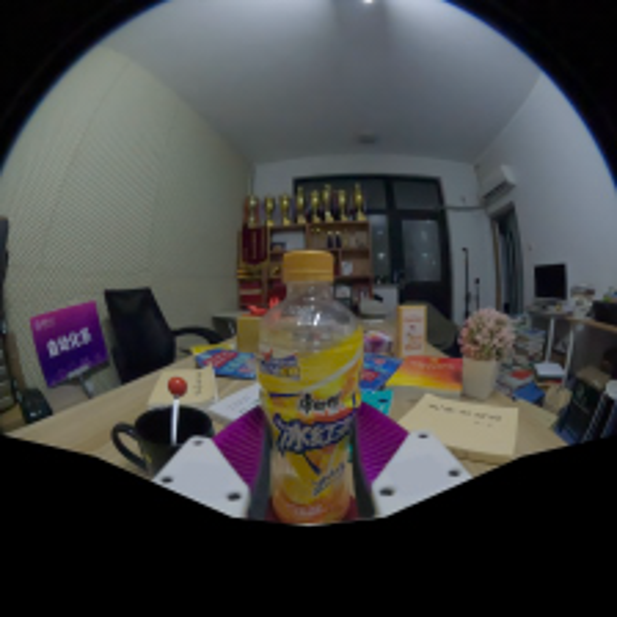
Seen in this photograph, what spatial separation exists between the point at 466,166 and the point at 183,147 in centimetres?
426.4

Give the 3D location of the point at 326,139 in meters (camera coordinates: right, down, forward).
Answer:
(0.249, -2.375, 2.790)

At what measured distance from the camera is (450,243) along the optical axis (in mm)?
3179

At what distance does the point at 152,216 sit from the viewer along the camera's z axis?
1.58 m

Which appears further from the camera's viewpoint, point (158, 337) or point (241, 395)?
point (158, 337)

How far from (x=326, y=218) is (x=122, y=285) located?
2560 millimetres

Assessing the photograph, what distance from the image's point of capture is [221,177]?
2581mm

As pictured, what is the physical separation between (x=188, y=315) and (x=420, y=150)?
3919mm

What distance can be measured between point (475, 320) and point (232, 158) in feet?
11.34

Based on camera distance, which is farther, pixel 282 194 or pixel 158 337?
pixel 282 194

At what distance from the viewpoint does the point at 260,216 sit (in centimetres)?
333.7

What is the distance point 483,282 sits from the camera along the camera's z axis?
3136mm

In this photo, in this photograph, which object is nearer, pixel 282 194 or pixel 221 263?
pixel 221 263

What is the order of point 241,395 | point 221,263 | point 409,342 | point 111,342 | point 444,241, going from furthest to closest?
point 444,241, point 221,263, point 111,342, point 409,342, point 241,395

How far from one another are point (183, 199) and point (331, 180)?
2307 millimetres

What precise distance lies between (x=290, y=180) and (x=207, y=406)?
3739 mm

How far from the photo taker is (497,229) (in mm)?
2846

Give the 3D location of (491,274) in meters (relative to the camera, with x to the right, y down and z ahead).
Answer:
(3.020, -0.550, 3.094)

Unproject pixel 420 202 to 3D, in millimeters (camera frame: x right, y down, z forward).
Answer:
(1733, -1634, 3215)

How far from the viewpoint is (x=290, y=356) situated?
10.4 cm

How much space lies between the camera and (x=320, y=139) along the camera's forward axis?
2.79m

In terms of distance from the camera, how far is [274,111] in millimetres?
2085

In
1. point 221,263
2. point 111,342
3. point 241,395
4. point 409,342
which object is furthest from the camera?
point 221,263
